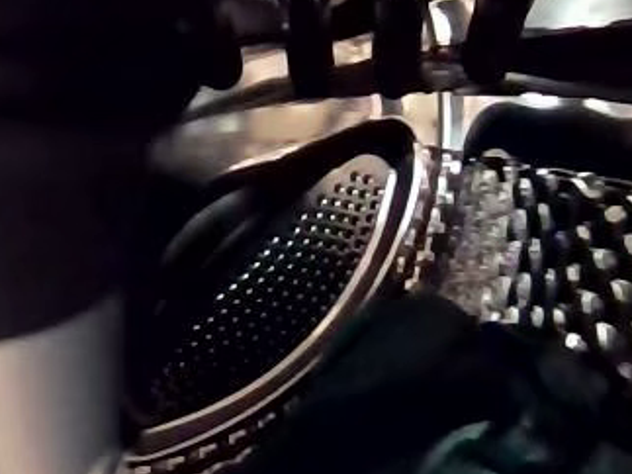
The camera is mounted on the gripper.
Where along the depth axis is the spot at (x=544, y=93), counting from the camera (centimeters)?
~11.1 centimetres

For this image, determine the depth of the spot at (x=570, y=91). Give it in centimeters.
~10.6 centimetres

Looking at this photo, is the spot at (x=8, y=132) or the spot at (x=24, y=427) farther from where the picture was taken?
The spot at (x=24, y=427)

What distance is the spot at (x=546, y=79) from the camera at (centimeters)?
~10.6 centimetres

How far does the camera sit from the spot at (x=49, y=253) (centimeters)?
~8.2 centimetres

